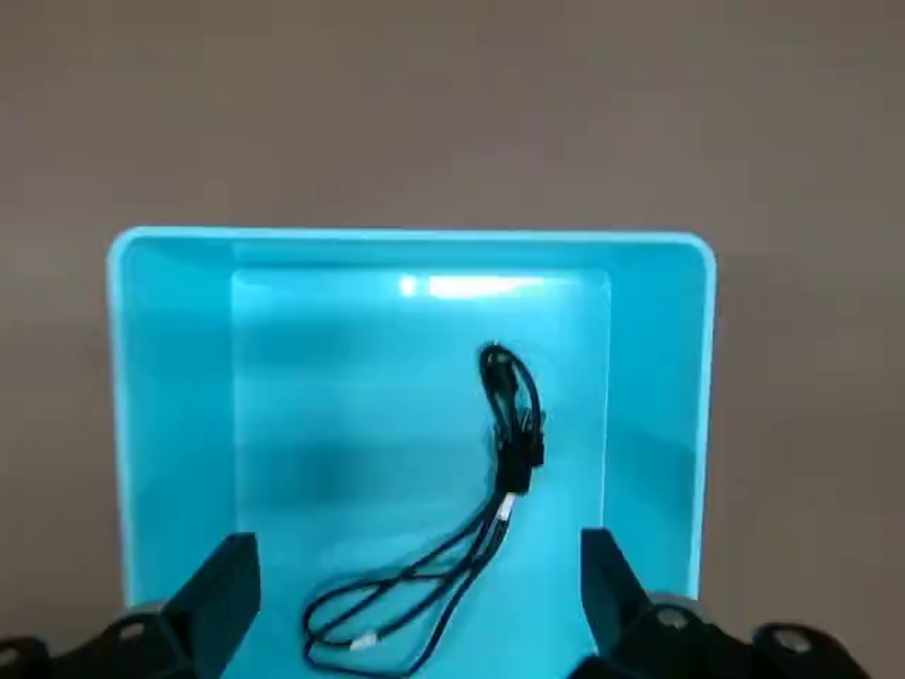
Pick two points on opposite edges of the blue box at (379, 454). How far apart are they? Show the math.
Actual size ~ 24.4 cm
Edges: (117, 452), (704, 457)
Size in pixels = sqrt((704 - 117)**2 + (457 - 452)**2) = 587 px
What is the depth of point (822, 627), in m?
0.345
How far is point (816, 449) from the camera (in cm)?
33.2
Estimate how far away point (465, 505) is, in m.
0.330
